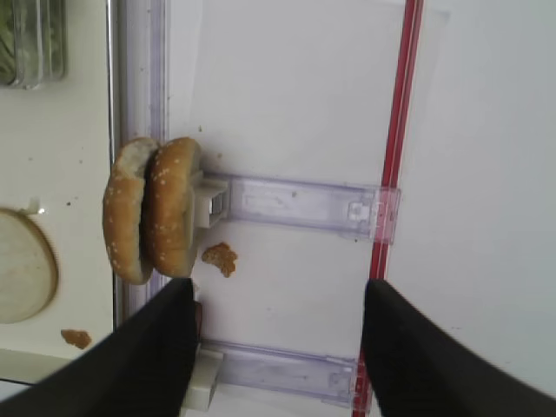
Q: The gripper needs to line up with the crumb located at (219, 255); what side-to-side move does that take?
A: 4.4 centimetres to the left
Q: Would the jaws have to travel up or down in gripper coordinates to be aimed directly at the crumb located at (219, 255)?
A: Down
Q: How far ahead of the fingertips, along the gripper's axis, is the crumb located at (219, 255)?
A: About 17.5 centimetres
